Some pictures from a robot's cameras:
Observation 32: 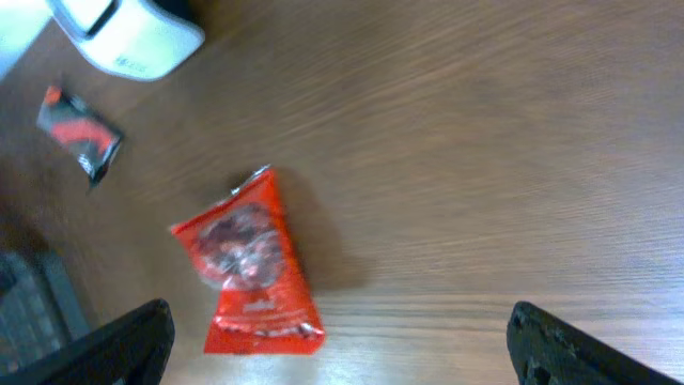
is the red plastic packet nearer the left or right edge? left
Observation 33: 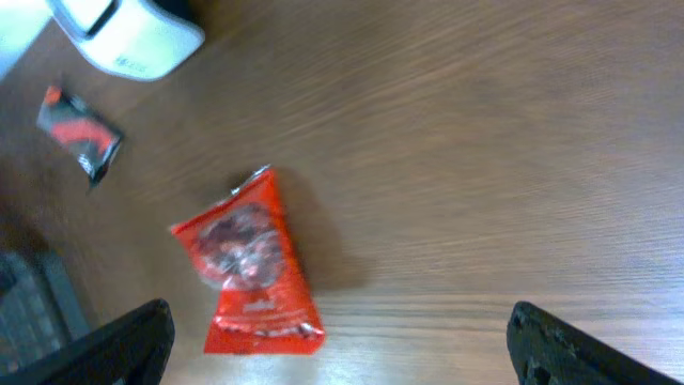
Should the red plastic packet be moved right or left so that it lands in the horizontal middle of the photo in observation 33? right
